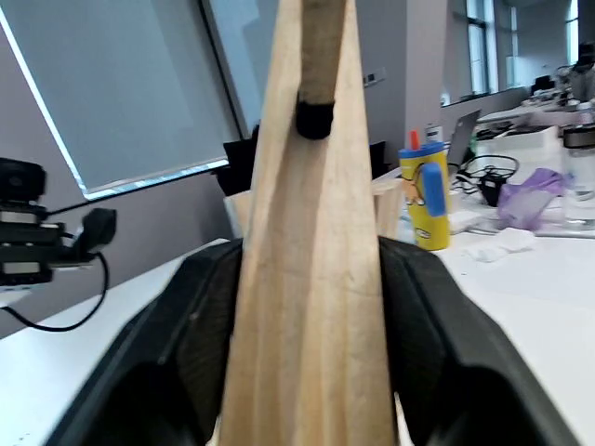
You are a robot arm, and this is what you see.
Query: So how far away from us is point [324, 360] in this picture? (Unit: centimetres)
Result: 6.8 centimetres
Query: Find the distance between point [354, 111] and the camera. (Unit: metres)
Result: 0.095 metres
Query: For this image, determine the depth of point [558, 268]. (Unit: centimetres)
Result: 43.1 centimetres
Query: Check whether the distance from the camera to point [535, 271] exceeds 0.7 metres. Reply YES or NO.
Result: NO
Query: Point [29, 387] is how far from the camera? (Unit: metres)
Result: 0.465 metres
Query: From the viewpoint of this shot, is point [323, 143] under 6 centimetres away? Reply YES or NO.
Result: NO
